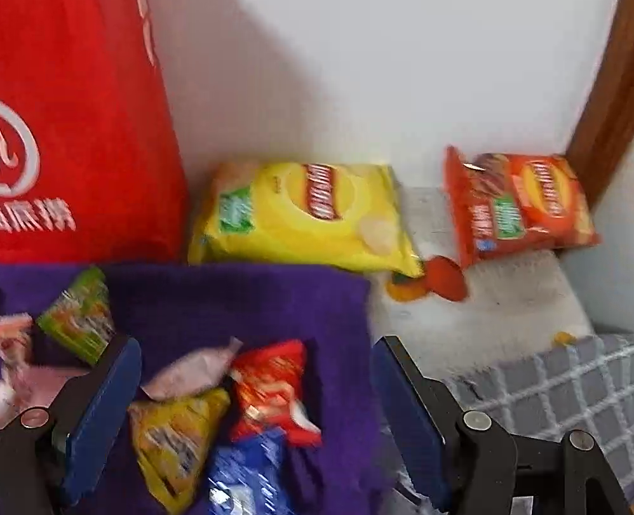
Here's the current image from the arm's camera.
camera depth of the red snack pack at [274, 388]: 23.4 cm
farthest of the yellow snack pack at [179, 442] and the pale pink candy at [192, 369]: the pale pink candy
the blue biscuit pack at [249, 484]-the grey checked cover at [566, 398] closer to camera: the blue biscuit pack
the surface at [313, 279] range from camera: 28.7 cm
